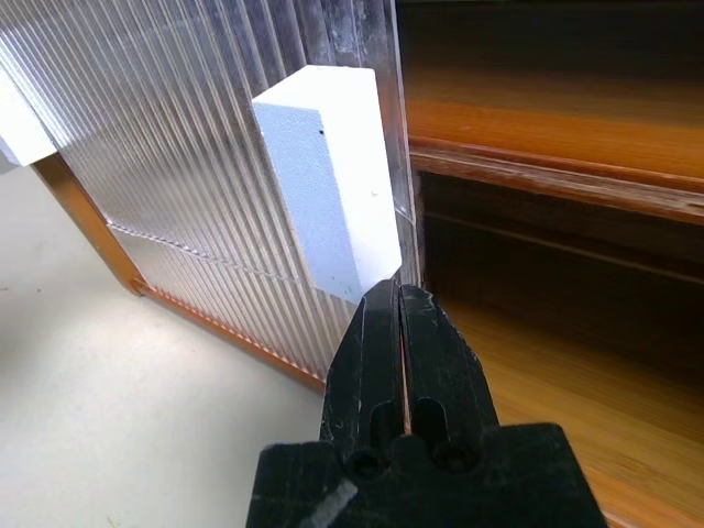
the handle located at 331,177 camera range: 0.111 m.
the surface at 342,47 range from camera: 0.118 m.
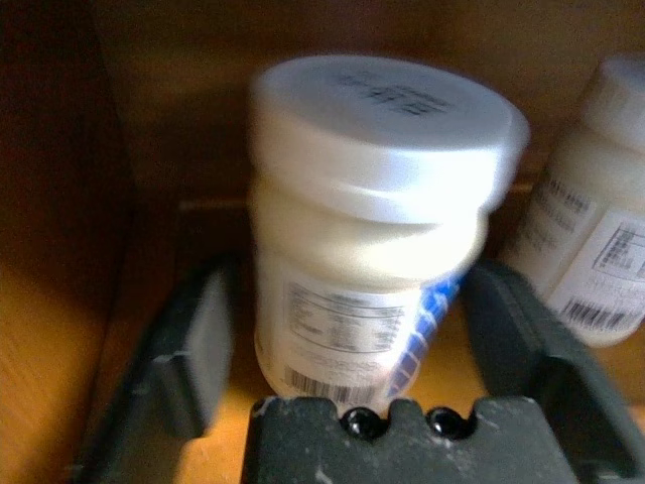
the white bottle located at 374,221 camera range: 0.075 m.
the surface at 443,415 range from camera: 0.063 m.
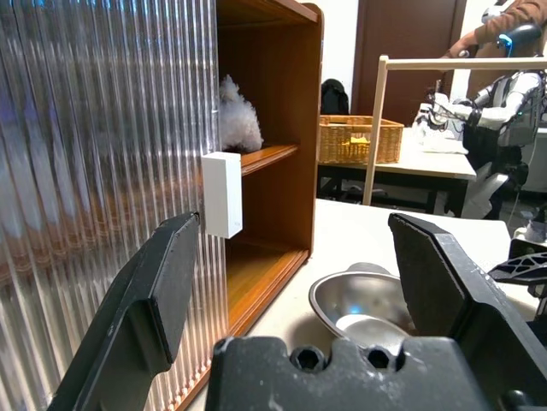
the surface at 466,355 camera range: 0.074 m.
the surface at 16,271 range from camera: 0.141 m.
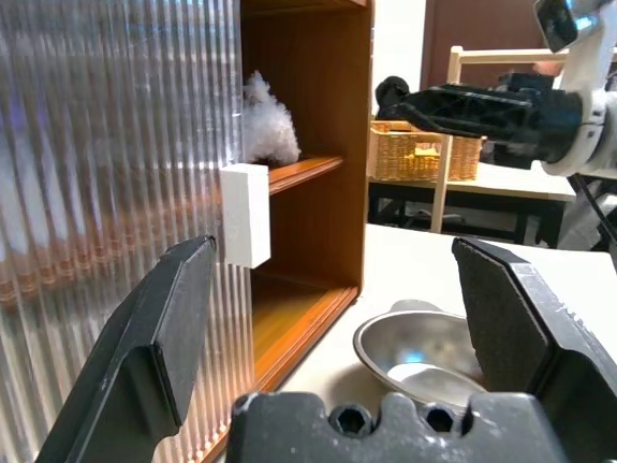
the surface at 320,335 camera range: 0.426 m.
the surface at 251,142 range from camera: 0.402 m.
